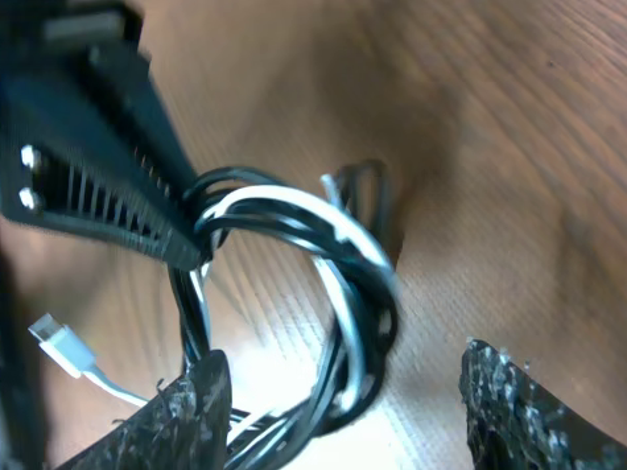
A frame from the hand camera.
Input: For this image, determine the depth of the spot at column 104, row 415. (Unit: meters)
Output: 0.333 m, roughly.
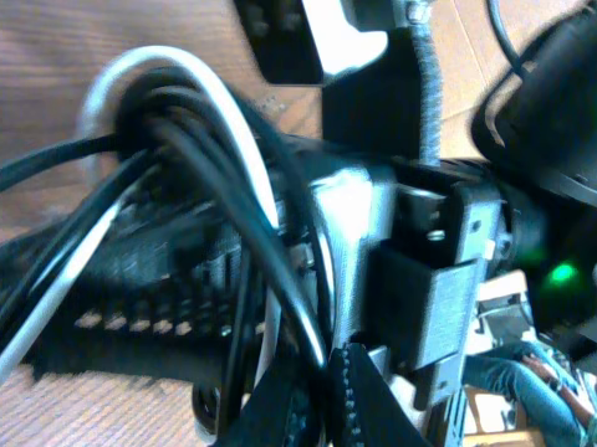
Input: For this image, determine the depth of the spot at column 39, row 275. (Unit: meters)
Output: 0.078 m, roughly.
